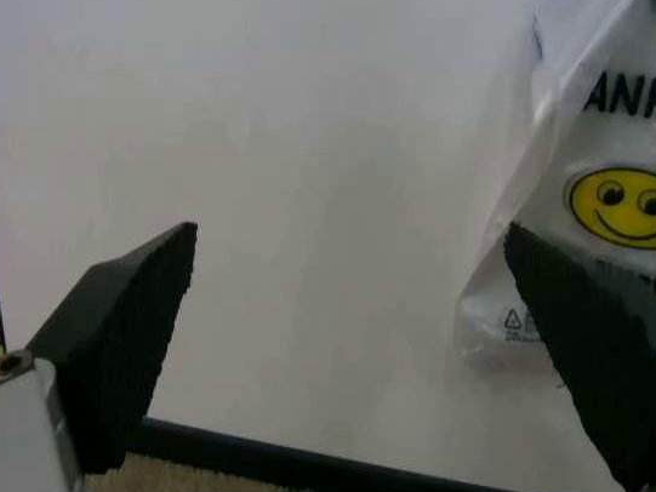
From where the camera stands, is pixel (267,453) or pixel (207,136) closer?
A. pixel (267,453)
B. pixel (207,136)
B.

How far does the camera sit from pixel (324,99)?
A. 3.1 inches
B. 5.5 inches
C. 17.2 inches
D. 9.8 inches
C.

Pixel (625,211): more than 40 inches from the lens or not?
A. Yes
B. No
B.

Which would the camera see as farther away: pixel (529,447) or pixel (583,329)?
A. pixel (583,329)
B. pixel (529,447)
B.

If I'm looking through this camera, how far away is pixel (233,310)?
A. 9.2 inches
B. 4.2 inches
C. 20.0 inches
C.

